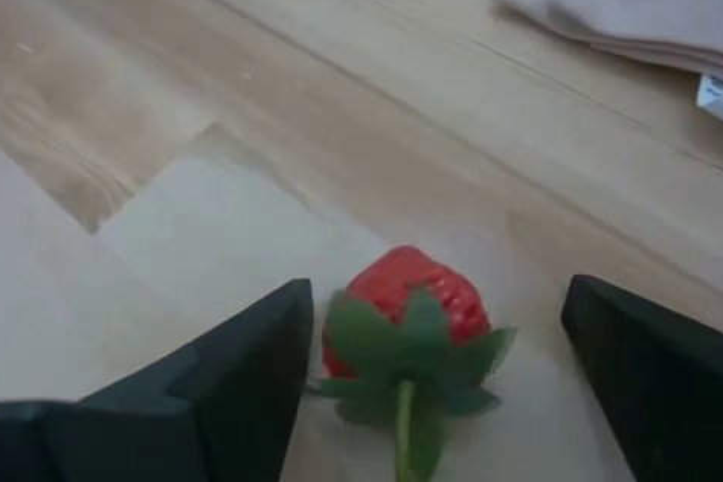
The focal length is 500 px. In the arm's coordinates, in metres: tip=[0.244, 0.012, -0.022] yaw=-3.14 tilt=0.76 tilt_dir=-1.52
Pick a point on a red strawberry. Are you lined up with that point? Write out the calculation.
Red strawberry: pixel (403, 307)
Going straight down, the gripper lands at: (445, 294)
Gap right in the picture ≈ -0.008 m
Gap up in the picture ≈ -0.007 m
Picture right, in the arm's axes = (cos(yaw), sin(yaw)) = (cos(-3.14), sin(-3.14)) = (-1.000, -0.002)
Picture up, in the arm's axes = (-sin(yaw), cos(yaw)) = (0.002, -1.000)
Move = gap right · picture right + gap up · picture up = -0.008 · (-1.000, -0.002) + (-0.007) · (0.002, -1.000) = (0.008, 0.007) m
Goal = tip + move = (0.244, 0.012) + (0.008, 0.007) = (0.252, 0.019) m
Length of the move = √(0.008² + 0.007²) = 0.011 m
Lined up (within 0.02 m)? 0.011 < 0.02, so yes
